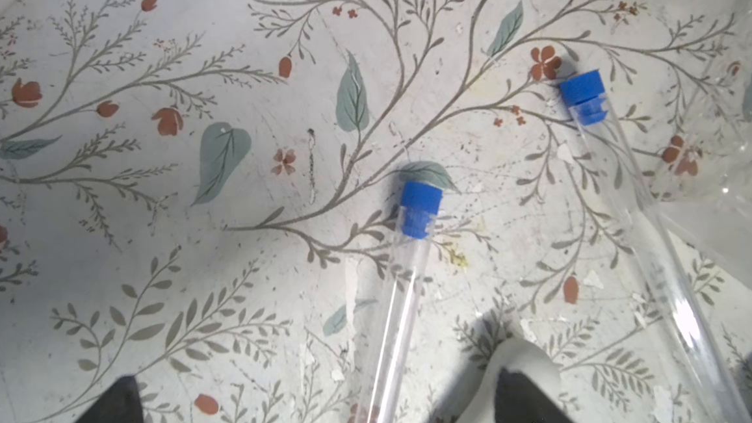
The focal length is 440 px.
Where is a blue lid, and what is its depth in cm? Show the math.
Pixel: (420, 196)
Endpoints: (410, 236), (425, 183)
Span in pixels = √((425 − 410)² + (236 − 183)²) = 55 px
Real span ≈ 2.1 cm
Distance = focal length × real span ÷ span in pixels = 440 × 2.1 ÷ 55 = 16.8 cm
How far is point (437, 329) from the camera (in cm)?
18.2
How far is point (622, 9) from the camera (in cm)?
20.6
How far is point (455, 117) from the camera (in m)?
0.192
